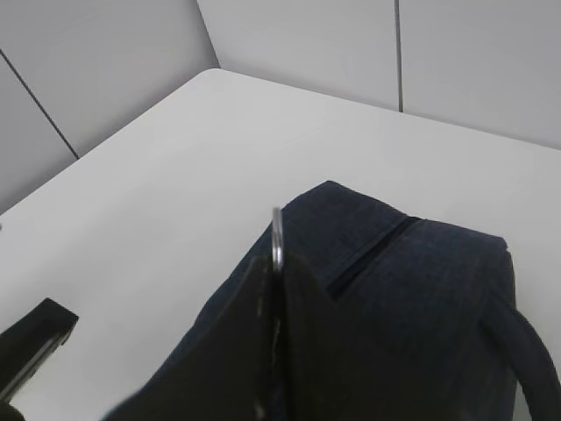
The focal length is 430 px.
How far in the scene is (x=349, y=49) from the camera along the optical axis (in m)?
0.605

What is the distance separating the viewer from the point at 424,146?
547 mm

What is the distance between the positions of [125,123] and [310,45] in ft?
1.277

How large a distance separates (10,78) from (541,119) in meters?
0.724

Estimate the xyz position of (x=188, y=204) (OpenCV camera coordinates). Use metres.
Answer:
(-0.129, 0.014, 0.588)

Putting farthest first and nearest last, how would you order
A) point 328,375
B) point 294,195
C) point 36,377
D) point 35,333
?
1. point 294,195
2. point 36,377
3. point 35,333
4. point 328,375

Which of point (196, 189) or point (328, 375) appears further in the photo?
point (196, 189)

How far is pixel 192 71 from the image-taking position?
0.875 metres

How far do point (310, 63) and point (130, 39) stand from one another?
1.076ft

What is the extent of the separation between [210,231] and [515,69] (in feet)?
1.285

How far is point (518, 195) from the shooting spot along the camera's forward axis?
0.455 m

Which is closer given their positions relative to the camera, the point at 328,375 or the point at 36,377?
the point at 328,375

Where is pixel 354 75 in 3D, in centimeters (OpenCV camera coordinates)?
(10.5, -17.4, 63.1)

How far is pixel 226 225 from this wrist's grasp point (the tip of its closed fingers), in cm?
42.2

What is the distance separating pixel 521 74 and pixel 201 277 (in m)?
0.414

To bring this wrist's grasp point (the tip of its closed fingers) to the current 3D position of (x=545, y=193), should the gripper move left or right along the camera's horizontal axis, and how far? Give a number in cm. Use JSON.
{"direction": "right", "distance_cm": 27.3}

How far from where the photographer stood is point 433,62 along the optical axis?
52.7 cm

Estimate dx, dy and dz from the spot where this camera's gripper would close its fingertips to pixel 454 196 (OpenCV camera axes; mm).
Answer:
(191, -24, 356)

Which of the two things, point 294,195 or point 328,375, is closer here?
point 328,375

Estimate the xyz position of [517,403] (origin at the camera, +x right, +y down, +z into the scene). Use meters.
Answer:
(0.171, 0.152, 0.314)

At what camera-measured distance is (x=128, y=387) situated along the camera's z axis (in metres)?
0.400

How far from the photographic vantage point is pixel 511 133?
0.519 m

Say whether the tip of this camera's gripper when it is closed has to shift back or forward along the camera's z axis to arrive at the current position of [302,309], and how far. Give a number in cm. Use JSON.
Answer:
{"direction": "back", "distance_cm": 3.3}

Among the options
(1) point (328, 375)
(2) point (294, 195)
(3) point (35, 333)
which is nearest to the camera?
(1) point (328, 375)

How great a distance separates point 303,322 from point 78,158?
32.10 inches

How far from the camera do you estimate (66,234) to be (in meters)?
0.613

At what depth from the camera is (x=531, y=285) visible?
37.9cm
